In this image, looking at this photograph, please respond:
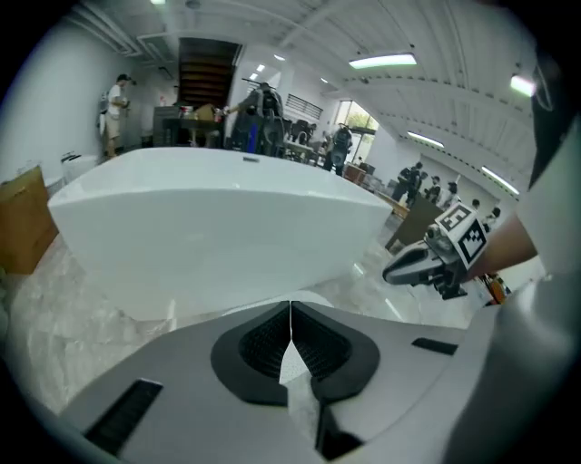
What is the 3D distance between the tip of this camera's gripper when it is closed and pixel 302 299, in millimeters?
740

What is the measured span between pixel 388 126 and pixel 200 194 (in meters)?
6.751

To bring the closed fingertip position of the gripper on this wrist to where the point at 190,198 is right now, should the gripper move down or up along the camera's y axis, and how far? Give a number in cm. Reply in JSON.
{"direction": "up", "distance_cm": 12.7}

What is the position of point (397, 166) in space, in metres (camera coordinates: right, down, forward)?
(4.699, -2.939, 4.735)

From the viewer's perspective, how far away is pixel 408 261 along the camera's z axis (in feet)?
0.713

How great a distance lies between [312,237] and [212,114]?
302.2 centimetres

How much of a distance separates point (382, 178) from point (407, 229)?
536.6cm

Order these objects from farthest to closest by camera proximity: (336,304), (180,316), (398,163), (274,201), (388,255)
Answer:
1. (398,163)
2. (388,255)
3. (336,304)
4. (180,316)
5. (274,201)

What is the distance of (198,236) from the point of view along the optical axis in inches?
12.14

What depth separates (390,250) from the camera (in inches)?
63.24

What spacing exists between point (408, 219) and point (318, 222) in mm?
1689

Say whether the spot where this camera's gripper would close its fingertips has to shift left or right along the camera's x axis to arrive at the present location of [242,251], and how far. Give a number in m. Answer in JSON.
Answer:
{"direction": "left", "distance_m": 0.150}

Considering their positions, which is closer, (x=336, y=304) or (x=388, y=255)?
(x=336, y=304)

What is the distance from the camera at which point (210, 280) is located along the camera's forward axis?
16.78 inches

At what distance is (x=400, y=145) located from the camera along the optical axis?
4380 millimetres

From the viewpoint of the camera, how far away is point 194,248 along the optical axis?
326mm

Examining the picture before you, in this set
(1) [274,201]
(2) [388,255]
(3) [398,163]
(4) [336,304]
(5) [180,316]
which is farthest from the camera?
(3) [398,163]

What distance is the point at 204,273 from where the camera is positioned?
0.395m

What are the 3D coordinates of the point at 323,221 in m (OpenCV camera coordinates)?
(0.126, -0.044, 0.492)

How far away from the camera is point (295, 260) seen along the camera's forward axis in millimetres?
577

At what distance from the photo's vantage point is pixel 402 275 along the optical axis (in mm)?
188

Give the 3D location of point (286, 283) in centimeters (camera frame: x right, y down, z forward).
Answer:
(-1.3, 25.4, 67.8)

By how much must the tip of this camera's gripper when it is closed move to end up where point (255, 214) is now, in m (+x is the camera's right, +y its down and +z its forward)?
(-0.094, -0.103, 0.237)

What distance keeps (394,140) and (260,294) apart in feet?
24.881

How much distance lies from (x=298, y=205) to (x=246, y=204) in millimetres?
147

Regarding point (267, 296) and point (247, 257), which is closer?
point (247, 257)

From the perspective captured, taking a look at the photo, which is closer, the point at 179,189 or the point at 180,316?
the point at 179,189
